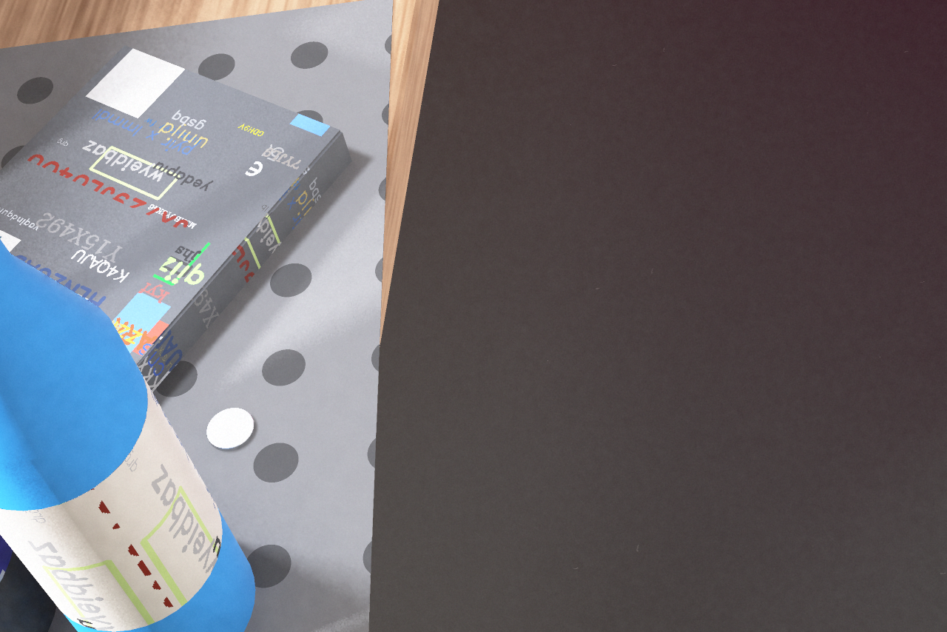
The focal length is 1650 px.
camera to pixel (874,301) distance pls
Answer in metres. 1.71 metres
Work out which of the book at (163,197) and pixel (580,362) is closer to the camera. the book at (163,197)
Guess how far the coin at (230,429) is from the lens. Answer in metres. 0.61 metres
